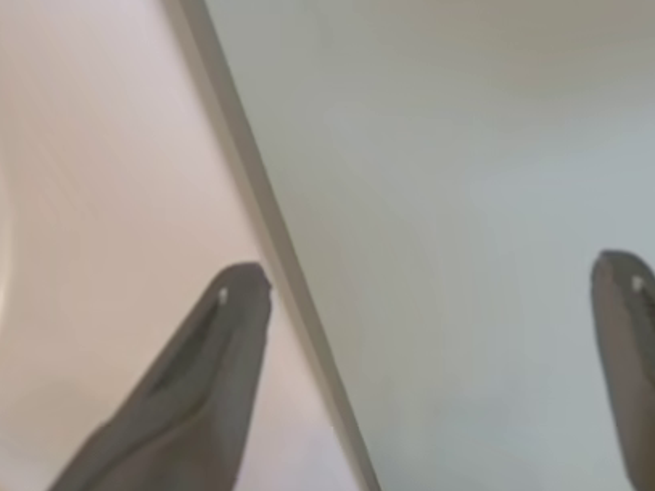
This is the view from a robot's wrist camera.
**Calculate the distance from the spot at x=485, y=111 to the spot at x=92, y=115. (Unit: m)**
0.128 meters

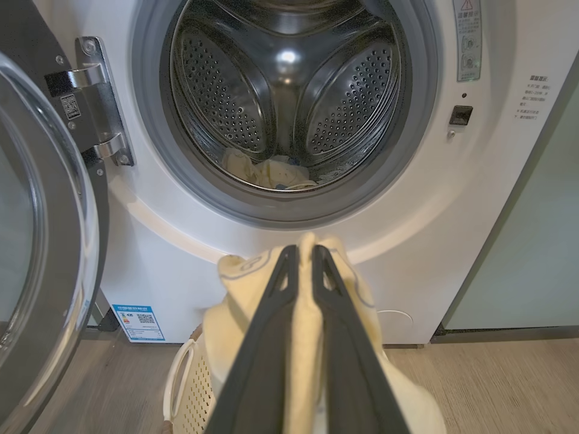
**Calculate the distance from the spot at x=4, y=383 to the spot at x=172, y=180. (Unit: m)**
0.252 meters

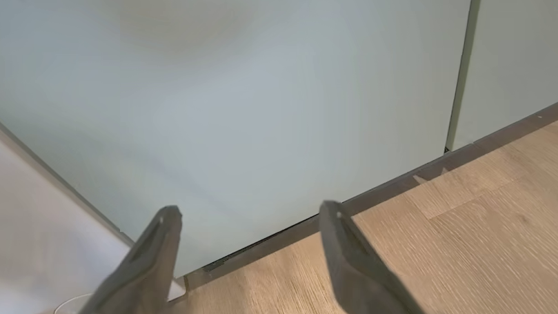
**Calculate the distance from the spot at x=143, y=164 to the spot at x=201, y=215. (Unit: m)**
0.108 meters

